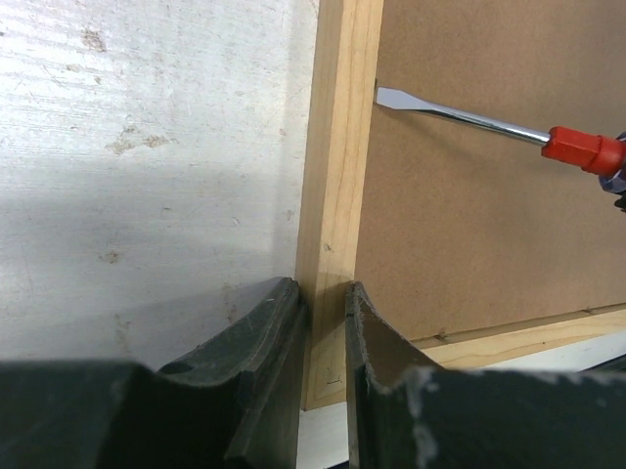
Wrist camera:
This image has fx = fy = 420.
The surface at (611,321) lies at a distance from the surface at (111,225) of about 11.2 in.
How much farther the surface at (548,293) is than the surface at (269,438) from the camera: 5.8 in.
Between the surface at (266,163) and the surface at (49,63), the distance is 2.3 in.
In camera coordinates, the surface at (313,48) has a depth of 5.2 in.
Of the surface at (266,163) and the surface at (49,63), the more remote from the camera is the surface at (266,163).
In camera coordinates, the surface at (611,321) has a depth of 10.0 in.
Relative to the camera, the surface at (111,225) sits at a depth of 4.4 in.
